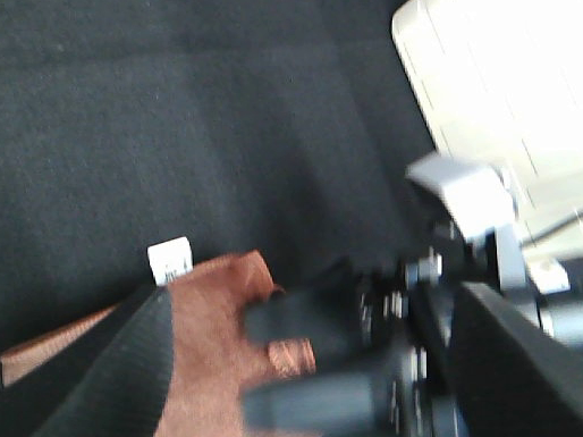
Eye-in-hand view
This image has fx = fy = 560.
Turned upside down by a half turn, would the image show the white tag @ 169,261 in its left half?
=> No
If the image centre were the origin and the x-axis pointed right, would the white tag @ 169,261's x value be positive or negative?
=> Negative
